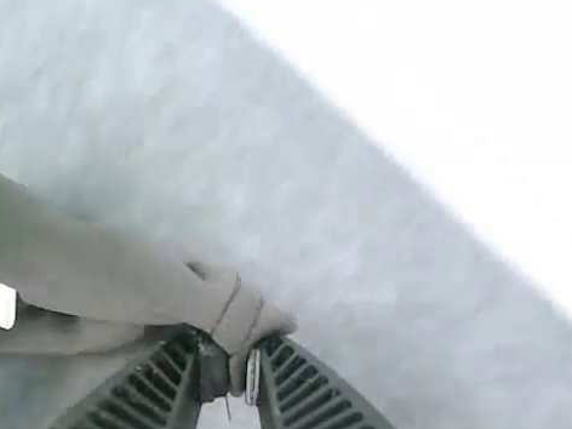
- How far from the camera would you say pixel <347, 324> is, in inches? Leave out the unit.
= 15.5
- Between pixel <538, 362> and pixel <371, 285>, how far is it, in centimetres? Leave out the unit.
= 15.2
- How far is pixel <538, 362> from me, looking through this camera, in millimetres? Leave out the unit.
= 435
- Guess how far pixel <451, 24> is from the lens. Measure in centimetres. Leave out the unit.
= 40.6
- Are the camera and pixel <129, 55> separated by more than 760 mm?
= no
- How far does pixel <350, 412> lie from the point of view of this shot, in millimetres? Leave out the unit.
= 96
